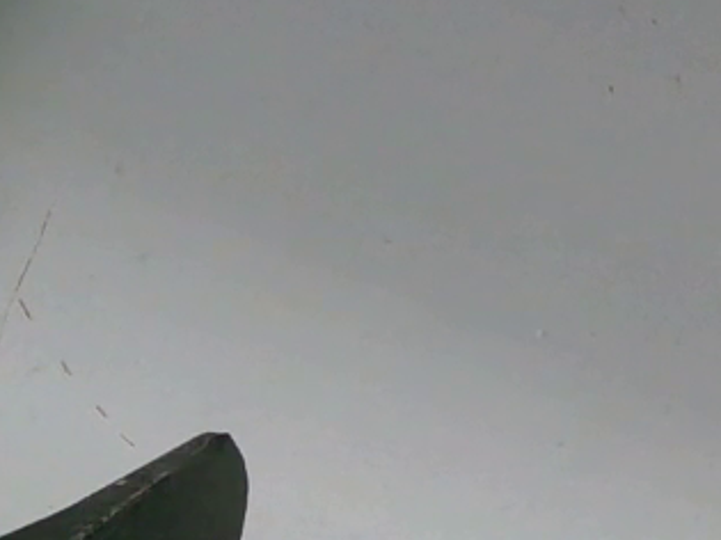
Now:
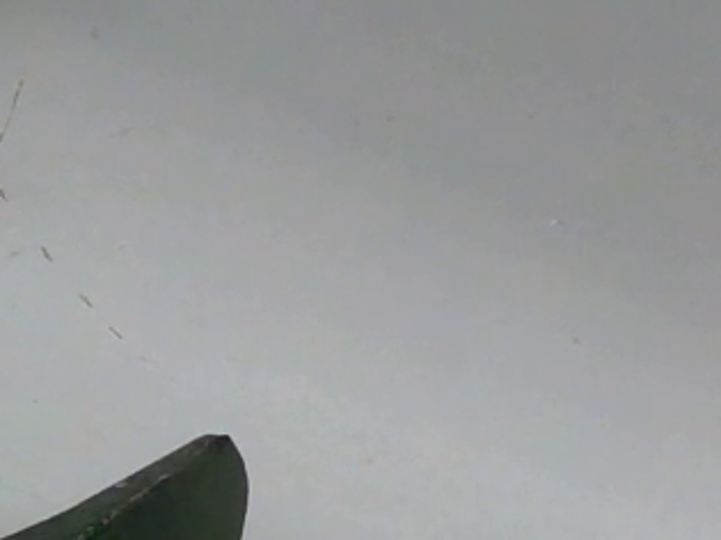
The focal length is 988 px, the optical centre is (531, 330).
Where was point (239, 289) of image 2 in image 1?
[245, 399]
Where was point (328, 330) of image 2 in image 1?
[328, 436]
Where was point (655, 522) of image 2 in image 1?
out of view
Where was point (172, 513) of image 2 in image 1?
on the gripper
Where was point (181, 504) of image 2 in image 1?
on the gripper
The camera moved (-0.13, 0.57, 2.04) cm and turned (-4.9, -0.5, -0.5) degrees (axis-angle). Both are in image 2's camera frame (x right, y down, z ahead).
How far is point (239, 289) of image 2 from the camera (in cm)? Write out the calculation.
Match in image 1: (245, 399)
Lens distortion: small
Corrected for the turn = (245, 399) rotated by (4.9, 0.5, 0.5) degrees = (255, 312)
Shift in y = 312 - 289 = 23 px
Pixels from centre = 312 - 330 = -18 px
Depth = (focal length * move down - pixels from centre * move ahead) / shift = (988 * 0.57 - (-18) * 2.04) / 23 = (563.16 - (-36.72)) / 23 = 599.88 / 23 = 26.1 cm
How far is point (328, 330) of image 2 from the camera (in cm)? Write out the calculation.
Match in image 1: (328, 436)
Lens distortion: small
Corrected for the turn = (328, 436) rotated by (4.9, 0.5, 0.5) degrees = (338, 349)
Shift in y = 349 - 330 = 19 px
Pixels from centre = 349 - 330 = 19 px
Depth = (focal length * move down - pixels from centre * move ahead) / shift = (988 * 0.57 - 19 * 2.04) / 19 = (563.16 - 38.76) / 19 = 524.4 / 19 = 27.6 cm
